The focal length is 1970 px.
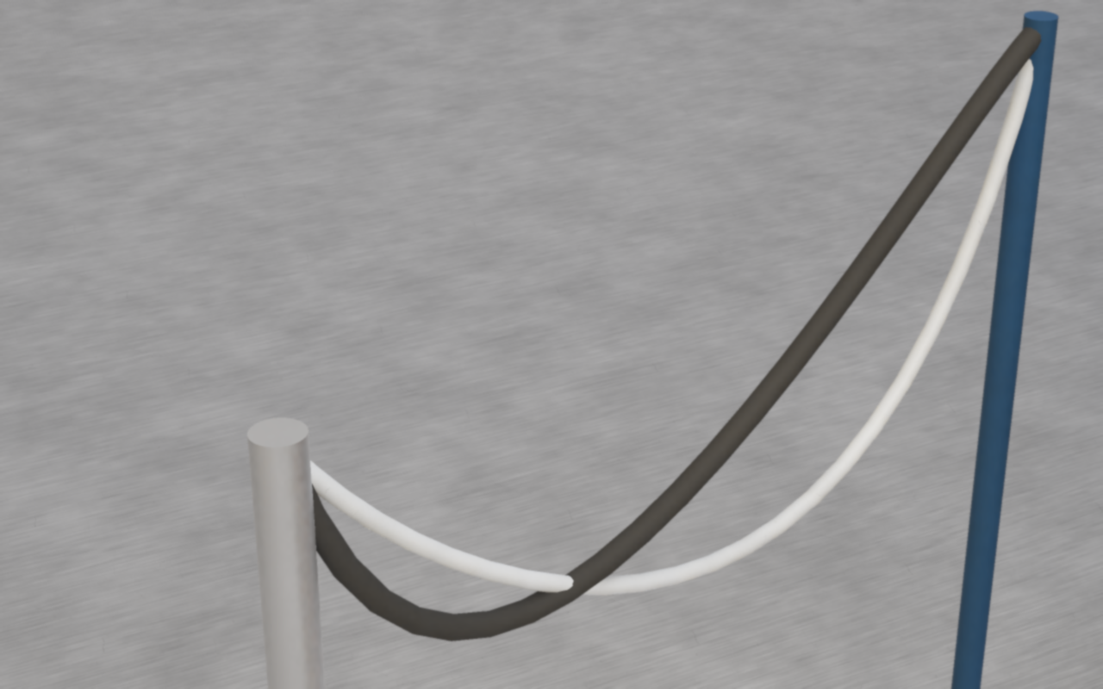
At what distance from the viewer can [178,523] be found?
1276 millimetres

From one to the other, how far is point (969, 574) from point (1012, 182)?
0.205 meters

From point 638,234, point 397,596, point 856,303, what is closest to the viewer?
point 397,596

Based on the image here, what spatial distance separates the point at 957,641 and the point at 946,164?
0.906 ft

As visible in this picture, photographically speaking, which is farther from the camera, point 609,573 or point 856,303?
point 856,303

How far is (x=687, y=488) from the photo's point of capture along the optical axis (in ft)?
2.545

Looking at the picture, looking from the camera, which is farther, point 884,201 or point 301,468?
point 884,201

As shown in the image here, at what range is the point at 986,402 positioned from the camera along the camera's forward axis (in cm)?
91.5

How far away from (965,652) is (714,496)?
1.139 feet

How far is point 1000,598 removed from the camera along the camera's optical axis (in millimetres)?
1196

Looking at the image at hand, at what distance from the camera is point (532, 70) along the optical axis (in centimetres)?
208.9

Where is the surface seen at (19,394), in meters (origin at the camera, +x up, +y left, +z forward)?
(-0.037, 0.388, 1.435)

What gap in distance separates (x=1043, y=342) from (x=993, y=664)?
0.434 metres

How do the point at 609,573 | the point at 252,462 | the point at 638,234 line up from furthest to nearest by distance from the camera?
1. the point at 638,234
2. the point at 609,573
3. the point at 252,462

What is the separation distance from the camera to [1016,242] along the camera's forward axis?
875 mm

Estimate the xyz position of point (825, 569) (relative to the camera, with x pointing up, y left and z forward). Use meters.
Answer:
(-0.140, -0.170, 1.225)

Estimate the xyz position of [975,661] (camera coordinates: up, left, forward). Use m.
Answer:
(-0.157, -0.210, 0.976)

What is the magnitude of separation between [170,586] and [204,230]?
21.96 inches

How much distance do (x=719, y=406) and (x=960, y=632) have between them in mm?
462

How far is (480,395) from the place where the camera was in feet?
4.697

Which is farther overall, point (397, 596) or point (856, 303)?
point (856, 303)

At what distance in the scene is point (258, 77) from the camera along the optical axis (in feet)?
6.794

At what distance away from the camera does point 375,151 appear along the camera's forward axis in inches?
73.85
